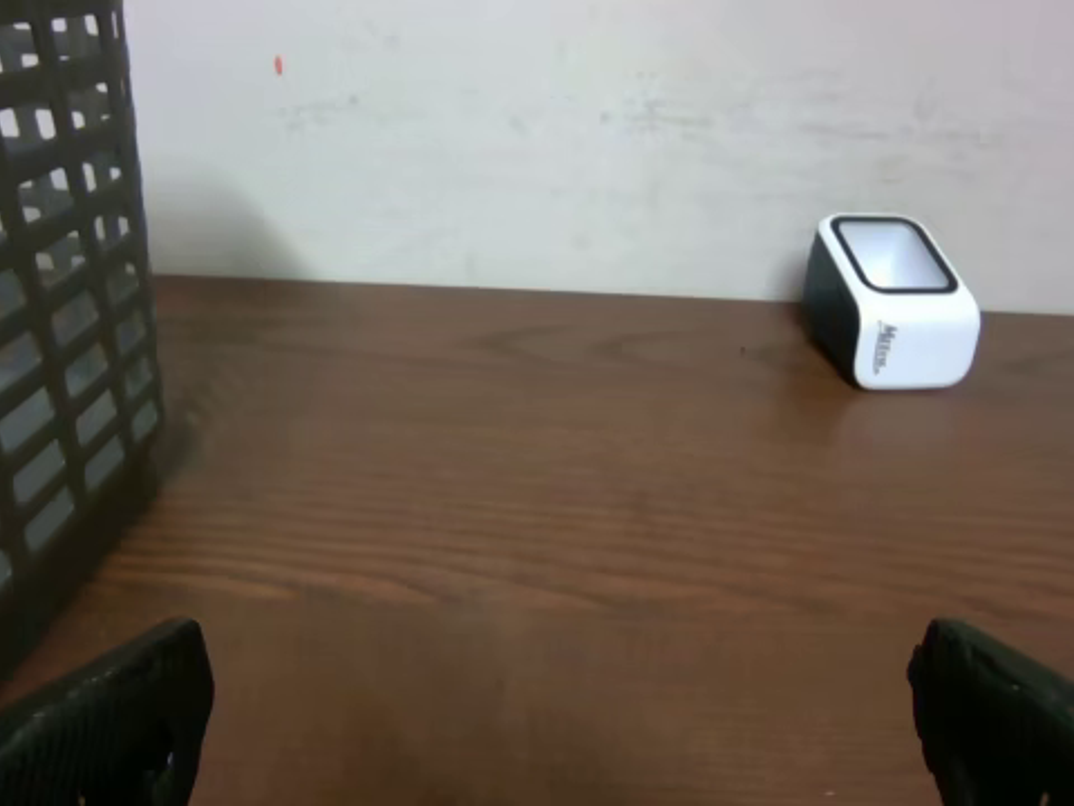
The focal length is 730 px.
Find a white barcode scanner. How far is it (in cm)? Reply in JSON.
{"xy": [891, 310], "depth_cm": 47.2}
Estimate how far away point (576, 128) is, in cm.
55.4
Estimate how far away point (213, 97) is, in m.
0.55
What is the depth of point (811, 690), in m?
0.29
